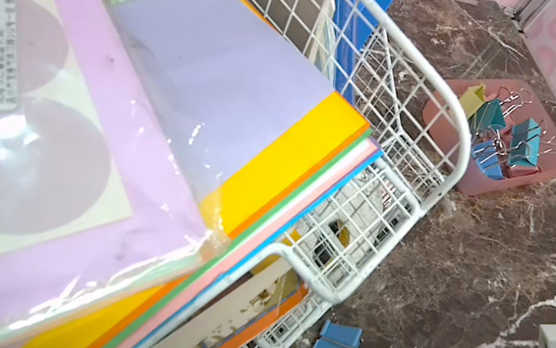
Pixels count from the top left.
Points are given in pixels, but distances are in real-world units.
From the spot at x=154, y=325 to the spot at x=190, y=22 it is 11.4 cm.
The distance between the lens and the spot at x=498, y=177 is 50.2 cm.
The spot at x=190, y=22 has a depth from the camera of 20.0 cm.
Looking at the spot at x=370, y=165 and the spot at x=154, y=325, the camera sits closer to the spot at x=154, y=325.
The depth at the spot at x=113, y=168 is 13.9 cm.
